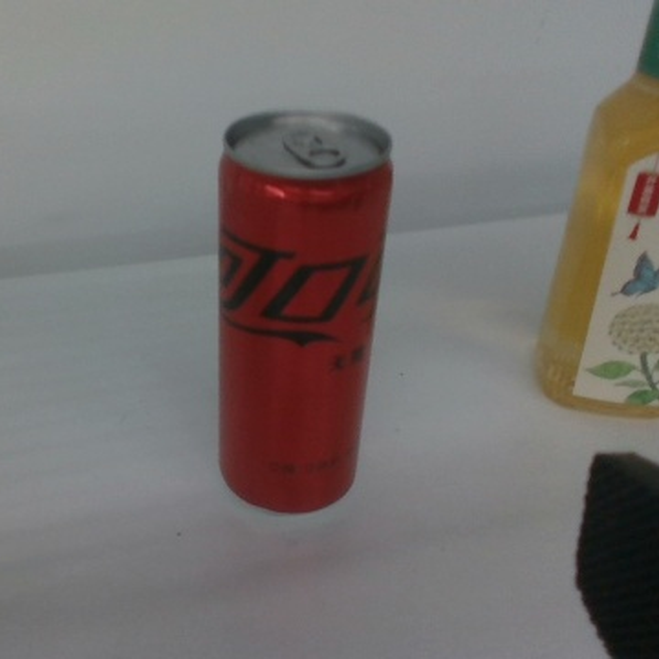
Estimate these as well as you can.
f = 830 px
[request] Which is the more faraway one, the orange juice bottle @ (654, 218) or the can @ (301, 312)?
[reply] The orange juice bottle.
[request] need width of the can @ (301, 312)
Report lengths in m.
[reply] Approx. 0.053 metres.
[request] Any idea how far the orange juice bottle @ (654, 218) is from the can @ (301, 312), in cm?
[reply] Approx. 15.2 centimetres.
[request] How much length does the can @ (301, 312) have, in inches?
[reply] Approx. 6.0 inches.
